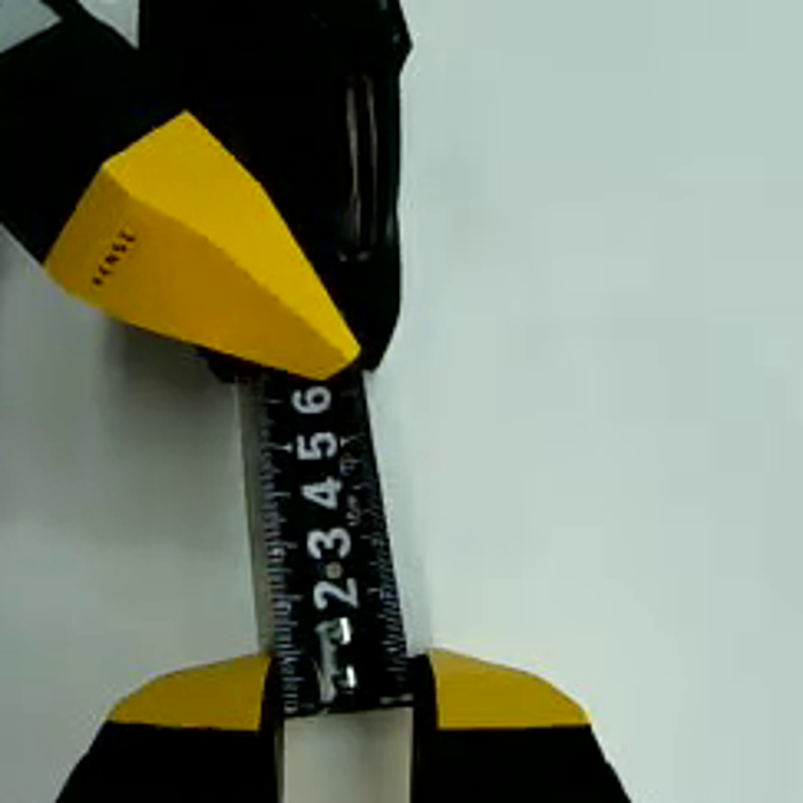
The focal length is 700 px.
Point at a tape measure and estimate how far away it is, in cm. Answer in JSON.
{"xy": [335, 632], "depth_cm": 10.8}
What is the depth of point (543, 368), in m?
0.165
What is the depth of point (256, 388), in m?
0.153
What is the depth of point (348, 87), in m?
0.117
